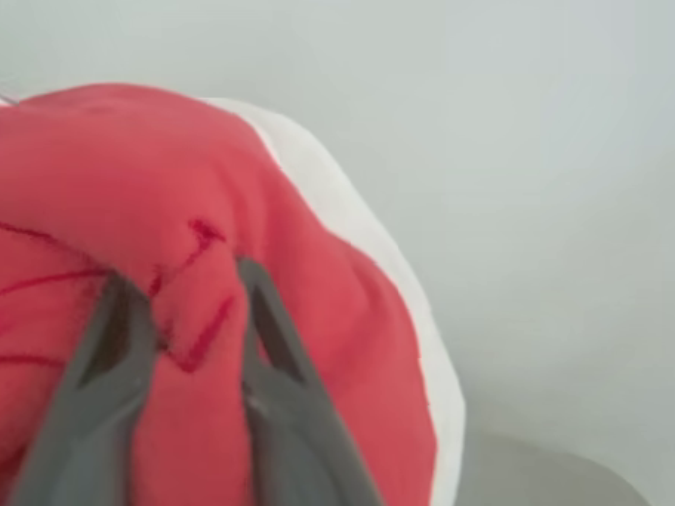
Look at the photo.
Next, the distance between pixel column 509, row 144 and pixel column 672, row 71. Use centimeters. No need to be exact. Use a full sentence.
Answer: The 3D distance between pixel column 509, row 144 and pixel column 672, row 71 comes to 11 cm.
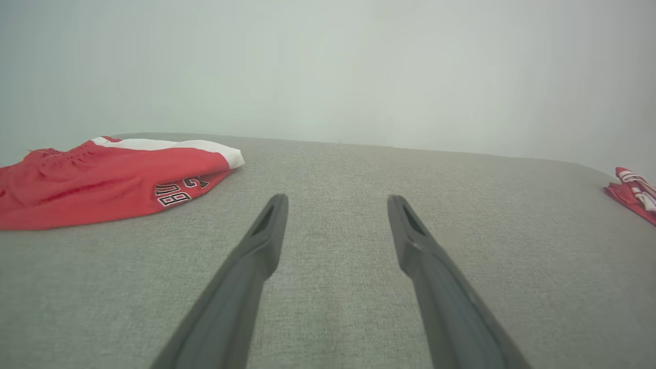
Next, the distance between pixel column 579, row 279 and pixel column 429, row 79. Use centimeters. No need to be exact. Use a full sentence.
Answer: The 3D distance between pixel column 579, row 279 and pixel column 429, row 79 comes to 49 cm.
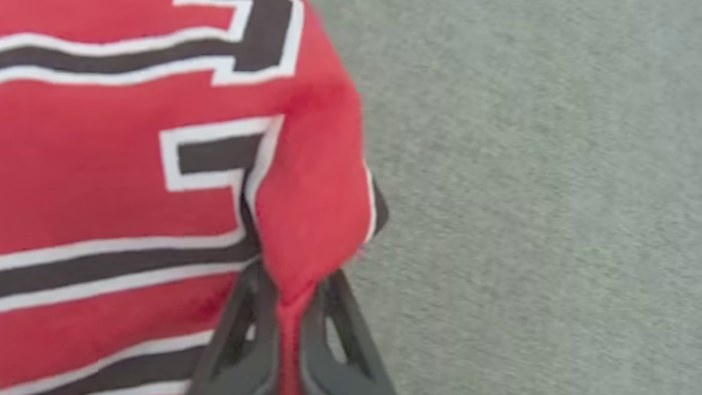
Next, the distance between pixel column 632, row 161 and pixel column 487, row 112. Use centimeters. No need to be exact. Use a full sentence.
Answer: The 3D distance between pixel column 632, row 161 and pixel column 487, row 112 comes to 6 cm.
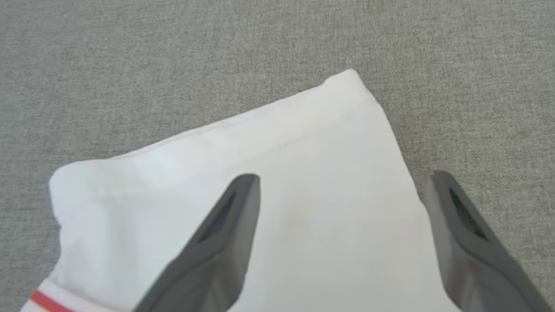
Next, the distance between pixel column 296, row 87 and pixel column 293, row 274. Use centimeters. No need to be exact. Use a full sentence.
Answer: The 3D distance between pixel column 296, row 87 and pixel column 293, row 274 comes to 7 cm.
